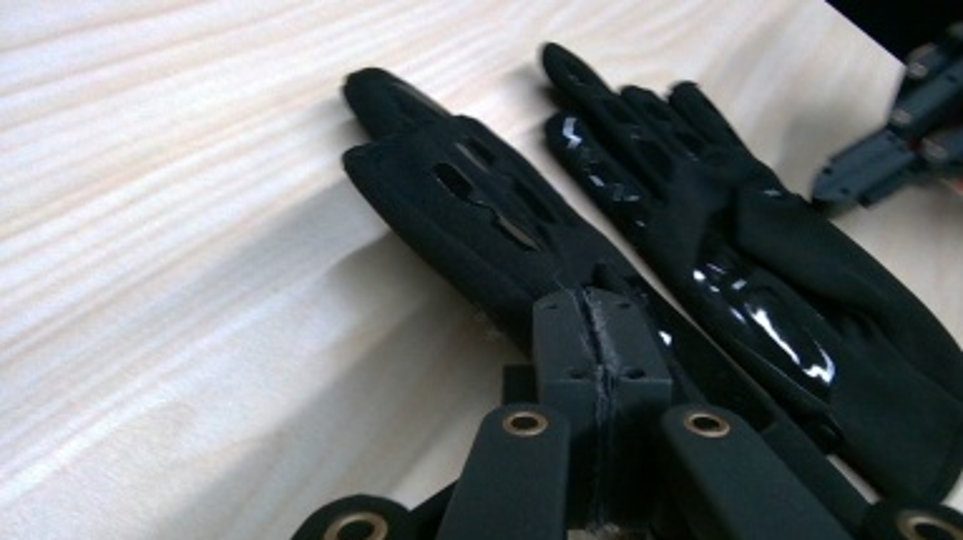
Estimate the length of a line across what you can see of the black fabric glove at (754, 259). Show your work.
True size ≈ 22.7 cm
Opposite edges: (543, 53), (962, 462)
Apparent size = √((962 − 543)² + (462 − 53)²) = 586 px
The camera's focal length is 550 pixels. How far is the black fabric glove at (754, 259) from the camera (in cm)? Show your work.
Depth = focal length × true size / apparent size = 550 × 22.7 / 586 = 21.3 cm
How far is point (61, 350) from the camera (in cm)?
12.4
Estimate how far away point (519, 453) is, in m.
0.065
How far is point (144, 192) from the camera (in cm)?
14.8
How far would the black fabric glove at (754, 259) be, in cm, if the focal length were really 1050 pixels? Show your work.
Depth = focal length × true size / apparent size = 1050 × 22.7 / 586 = 40.7 cm
